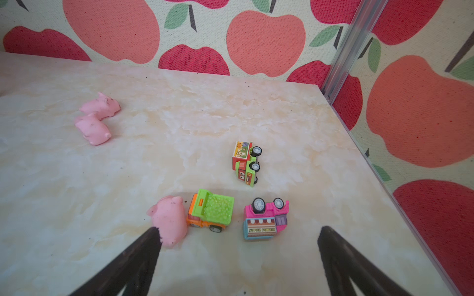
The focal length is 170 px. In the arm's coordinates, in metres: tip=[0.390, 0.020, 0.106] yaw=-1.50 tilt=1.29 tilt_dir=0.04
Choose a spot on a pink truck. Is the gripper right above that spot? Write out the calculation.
Pink truck: at (265, 220)
Where the gripper would land: (227, 271)
Error right in the picture ≈ 0.034 m
Error up in the picture ≈ 0.034 m
Picture right, in the arm's axes = (cos(yaw), sin(yaw)) = (cos(-1.50), sin(-1.50)) = (0.071, -0.997)
Picture up, in the arm's axes = (-sin(yaw), cos(yaw)) = (0.997, 0.071)
Move = error right × picture right + error up × picture up = 0.034 × (0.071, -0.997) + 0.034 × (0.997, 0.071) = (0.036, -0.031) m
Target = tip + move = (0.390, 0.020) + (0.036, -0.031) = (0.426, -0.011) m
Length of the move = √(0.036² + (-0.031)²) = 0.048 m
Lined up (within 0.02 m)? 0.048 ≥ 0.02, so no
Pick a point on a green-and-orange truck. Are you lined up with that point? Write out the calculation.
Green-and-orange truck: at (211, 212)
Where the gripper would land: (227, 271)
Error right in the picture ≈ -0.019 m
Error up in the picture ≈ 0.039 m
Picture right, in the arm's axes = (cos(yaw), sin(yaw)) = (cos(-1.50), sin(-1.50)) = (0.071, -0.997)
Picture up, in the arm's axes = (-sin(yaw), cos(yaw)) = (0.997, 0.071)
Move = error right × picture right + error up × picture up = -0.019 × (0.071, -0.997) + 0.039 × (0.997, 0.071) = (0.038, 0.022) m
Target = tip + move = (0.390, 0.020) + (0.038, 0.022) = (0.428, 0.042) m
Length of the move = √(0.038² + 0.022²) = 0.044 m
Lined up (within 0.02 m)? 0.044 ≥ 0.02, so no
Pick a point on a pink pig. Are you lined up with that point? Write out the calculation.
Pink pig: at (170, 220)
Where the gripper would land: (227, 271)
Error right in the picture ≈ -0.056 m
Error up in the picture ≈ 0.031 m
Picture right, in the arm's axes = (cos(yaw), sin(yaw)) = (cos(-1.50), sin(-1.50)) = (0.071, -0.997)
Picture up, in the arm's axes = (-sin(yaw), cos(yaw)) = (0.997, 0.071)
Move = error right × picture right + error up × picture up = -0.056 × (0.071, -0.997) + 0.031 × (0.997, 0.071) = (0.027, 0.058) m
Target = tip + move = (0.390, 0.020) + (0.027, 0.058) = (0.417, 0.078) m
Length of the move = √(0.027² + 0.058²) = 0.064 m
Lined up (within 0.02 m)? 0.064 ≥ 0.02, so no
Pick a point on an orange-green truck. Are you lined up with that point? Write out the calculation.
Orange-green truck: at (246, 161)
Where the gripper would land: (227, 271)
Error right in the picture ≈ 0.017 m
Error up in the picture ≈ 0.100 m
Picture right, in the arm's axes = (cos(yaw), sin(yaw)) = (cos(-1.50), sin(-1.50)) = (0.071, -0.997)
Picture up, in the arm's axes = (-sin(yaw), cos(yaw)) = (0.997, 0.071)
Move = error right × picture right + error up × picture up = 0.017 × (0.071, -0.997) + 0.100 × (0.997, 0.071) = (0.101, -0.010) m
Target = tip + move = (0.390, 0.020) + (0.101, -0.010) = (0.491, 0.010) m
Length of the move = √(0.101² + (-0.010)²) = 0.101 m
Lined up (within 0.02 m)? 0.101 ≥ 0.02, so no
